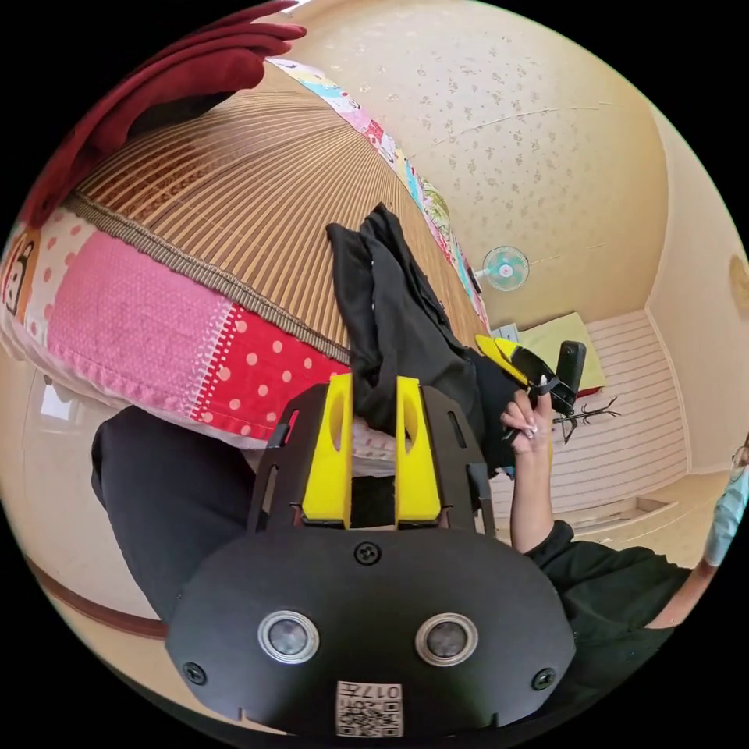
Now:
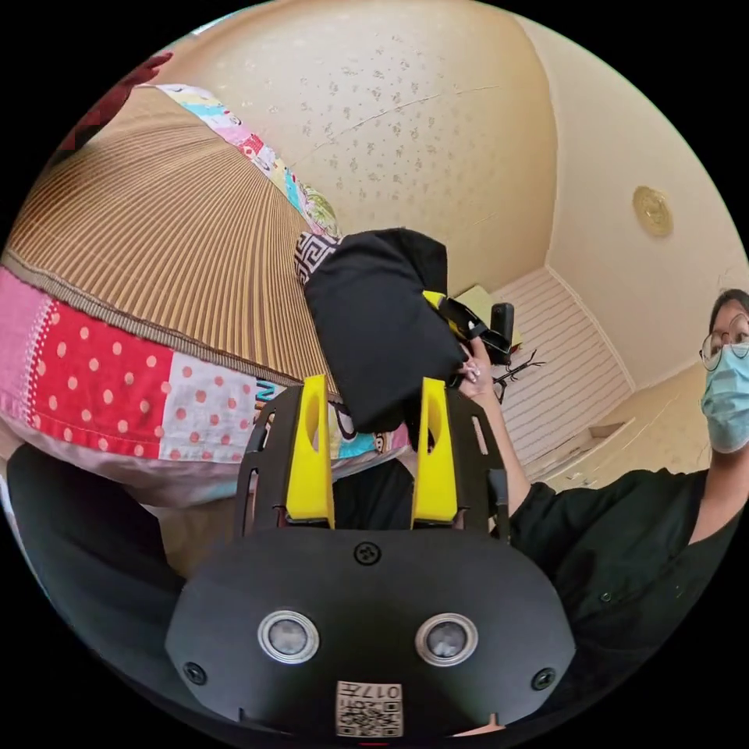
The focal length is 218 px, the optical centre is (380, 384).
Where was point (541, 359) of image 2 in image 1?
[618, 409]
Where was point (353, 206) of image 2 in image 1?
[468, 208]
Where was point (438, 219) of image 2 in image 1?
[549, 237]
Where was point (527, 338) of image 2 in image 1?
[610, 382]
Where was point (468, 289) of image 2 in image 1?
[564, 315]
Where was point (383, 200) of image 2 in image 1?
[498, 207]
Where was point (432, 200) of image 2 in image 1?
[547, 216]
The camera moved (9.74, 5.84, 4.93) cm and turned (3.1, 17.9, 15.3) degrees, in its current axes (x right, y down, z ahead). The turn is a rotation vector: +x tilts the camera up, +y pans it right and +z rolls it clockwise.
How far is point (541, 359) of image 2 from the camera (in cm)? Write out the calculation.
In image 1: (618, 409)
Lens distortion: too large to triangulate
Depth ≈ 262.2 cm
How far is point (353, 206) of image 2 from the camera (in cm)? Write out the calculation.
In image 1: (468, 208)
Lens distortion: too large to triangulate
Depth ≈ 154.3 cm
